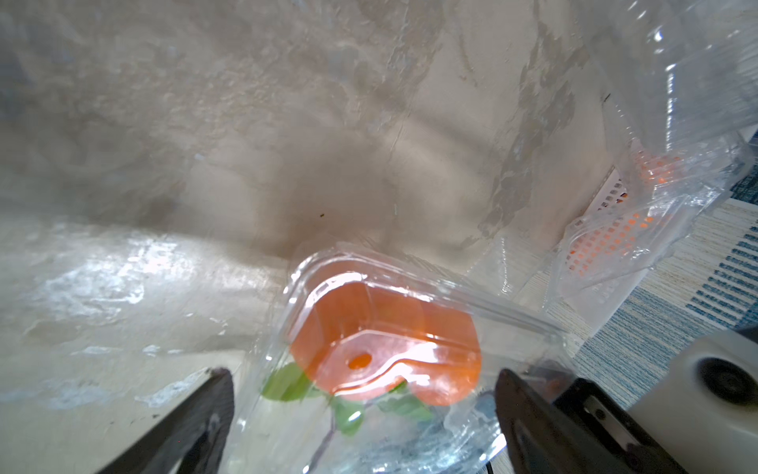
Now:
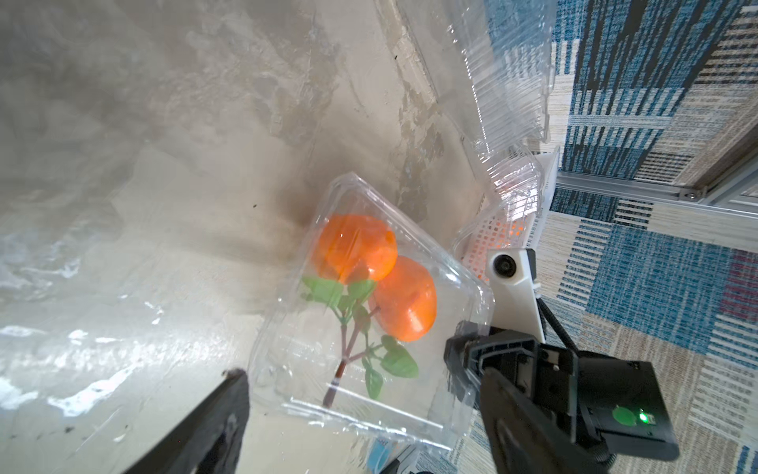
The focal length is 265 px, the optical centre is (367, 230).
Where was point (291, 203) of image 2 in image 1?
[364, 207]
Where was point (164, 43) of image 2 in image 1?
[208, 21]
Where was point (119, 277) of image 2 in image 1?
[184, 297]
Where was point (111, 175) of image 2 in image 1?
[163, 200]
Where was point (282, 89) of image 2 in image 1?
[363, 64]
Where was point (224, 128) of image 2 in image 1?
[287, 128]
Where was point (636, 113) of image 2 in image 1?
out of view
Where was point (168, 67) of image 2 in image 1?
[216, 55]
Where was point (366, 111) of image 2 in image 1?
[475, 77]
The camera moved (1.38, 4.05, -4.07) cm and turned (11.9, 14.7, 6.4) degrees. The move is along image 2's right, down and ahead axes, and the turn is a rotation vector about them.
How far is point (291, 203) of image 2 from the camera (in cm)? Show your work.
In image 1: (364, 207)
Lens distortion: small
Without the rotation = (364, 207) rotated by (-11.9, -14.7, -6.4) degrees = (294, 267)
Shift in y = 267 - 203 = 64 px
Pixels from centre = 267 - 230 = 37 px
Depth = (focal length * move down - pixels from centre * move ahead) / shift = (265 * 4.05 - 37 * (-4.07)) / 64 = (1073.25 - (-150.59)) / 64 = 1223.84 / 64 = 19.1 cm
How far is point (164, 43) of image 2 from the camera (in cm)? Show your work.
In image 1: (208, 21)
Lens distortion: small, but non-square pixels can throw off triangulation
Estimated depth ~ 11.9 cm
